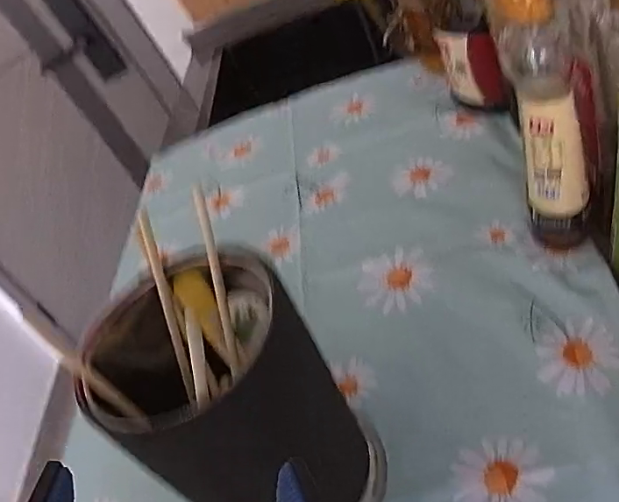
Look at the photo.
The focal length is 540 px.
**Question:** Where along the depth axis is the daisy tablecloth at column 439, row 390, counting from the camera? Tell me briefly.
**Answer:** Looks like 34.7 centimetres.

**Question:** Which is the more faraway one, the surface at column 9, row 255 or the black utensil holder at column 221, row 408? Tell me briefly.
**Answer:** That would be the surface at column 9, row 255.

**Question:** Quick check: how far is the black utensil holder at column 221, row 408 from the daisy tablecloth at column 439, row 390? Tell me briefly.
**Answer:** That's roughly 19.7 centimetres.

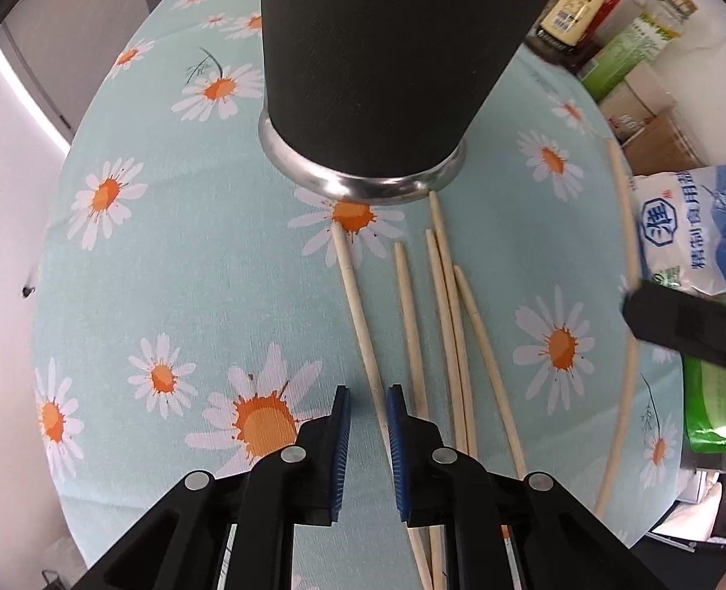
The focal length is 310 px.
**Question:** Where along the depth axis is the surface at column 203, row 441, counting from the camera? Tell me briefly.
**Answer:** Looks like 11.5 centimetres.

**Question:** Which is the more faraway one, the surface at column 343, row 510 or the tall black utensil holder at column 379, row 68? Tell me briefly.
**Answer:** That would be the surface at column 343, row 510.

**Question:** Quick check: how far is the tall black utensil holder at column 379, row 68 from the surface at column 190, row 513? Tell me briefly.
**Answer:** That's roughly 13.4 centimetres.

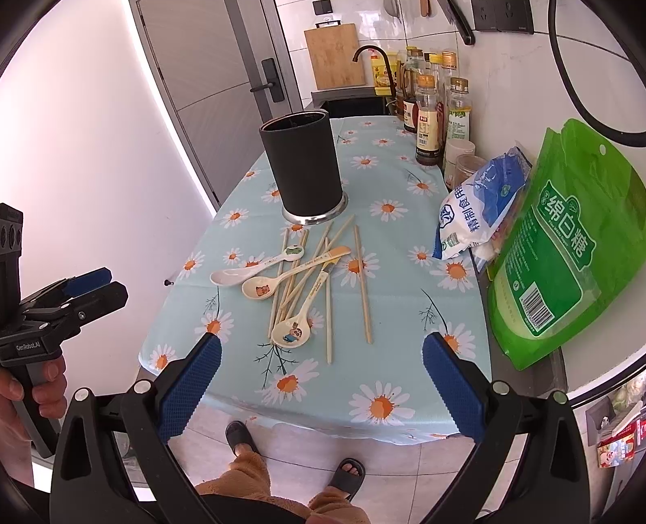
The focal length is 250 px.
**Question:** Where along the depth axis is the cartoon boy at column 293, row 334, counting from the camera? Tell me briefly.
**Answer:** Looks like 28.2 centimetres.

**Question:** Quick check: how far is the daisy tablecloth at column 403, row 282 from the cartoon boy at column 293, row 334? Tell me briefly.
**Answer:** That's roughly 15.1 centimetres.

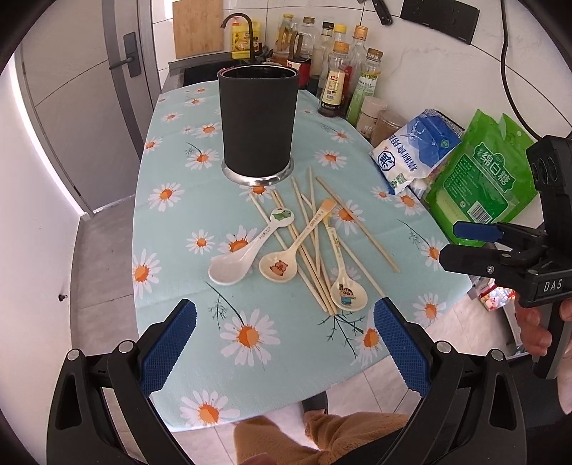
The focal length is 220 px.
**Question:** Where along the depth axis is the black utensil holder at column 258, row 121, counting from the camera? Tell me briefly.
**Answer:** Looks like 24.5 centimetres.

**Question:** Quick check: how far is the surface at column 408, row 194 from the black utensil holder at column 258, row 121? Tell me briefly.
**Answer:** That's roughly 29.0 centimetres.

